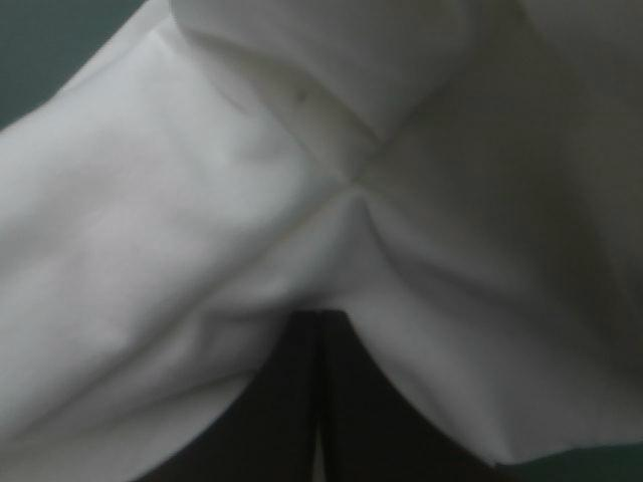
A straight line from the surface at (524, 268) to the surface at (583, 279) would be 2 cm long.
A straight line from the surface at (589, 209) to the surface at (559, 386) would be 5 cm long.
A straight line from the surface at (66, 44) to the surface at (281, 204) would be 6 cm long.
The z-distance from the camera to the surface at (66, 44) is 12 cm.
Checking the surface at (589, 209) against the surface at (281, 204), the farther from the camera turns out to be the surface at (589, 209).
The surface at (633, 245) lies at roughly 14 cm from the camera.
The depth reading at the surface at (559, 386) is 13 cm.
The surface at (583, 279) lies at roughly 14 cm from the camera.
